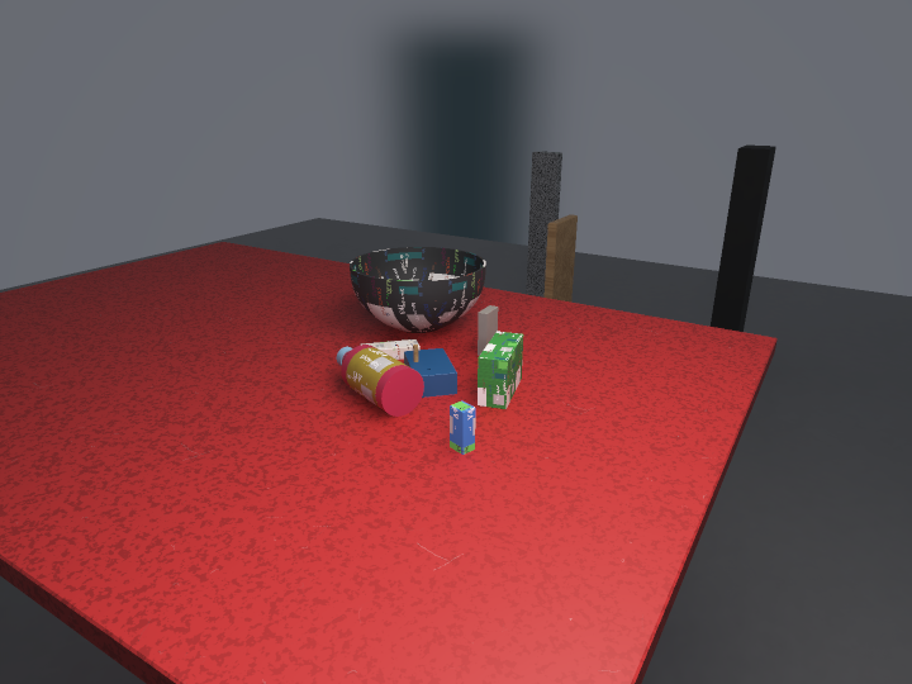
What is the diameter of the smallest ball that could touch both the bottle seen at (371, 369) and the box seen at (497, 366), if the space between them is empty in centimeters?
around 7.0 centimeters
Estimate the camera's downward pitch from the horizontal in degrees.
around 22°
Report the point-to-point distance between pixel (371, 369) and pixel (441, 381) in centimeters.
around 10.3 centimeters
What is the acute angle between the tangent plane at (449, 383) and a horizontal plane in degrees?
around 90°
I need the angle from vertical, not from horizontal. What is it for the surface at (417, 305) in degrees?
around 17°
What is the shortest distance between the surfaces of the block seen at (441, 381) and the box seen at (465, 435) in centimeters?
around 12.8 centimeters
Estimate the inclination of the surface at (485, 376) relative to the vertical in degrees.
around 0°
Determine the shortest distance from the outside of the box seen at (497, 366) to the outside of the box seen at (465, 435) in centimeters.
around 9.7 centimeters
